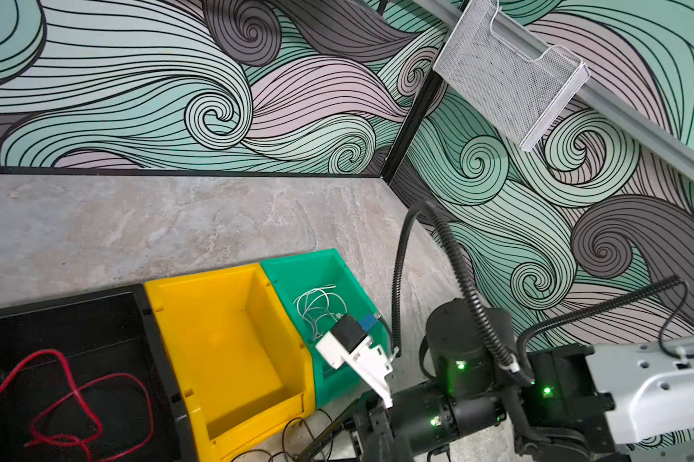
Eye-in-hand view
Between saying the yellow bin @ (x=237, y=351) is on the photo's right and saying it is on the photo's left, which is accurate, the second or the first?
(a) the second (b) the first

a

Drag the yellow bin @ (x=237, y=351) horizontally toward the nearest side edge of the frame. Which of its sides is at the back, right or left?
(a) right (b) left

a

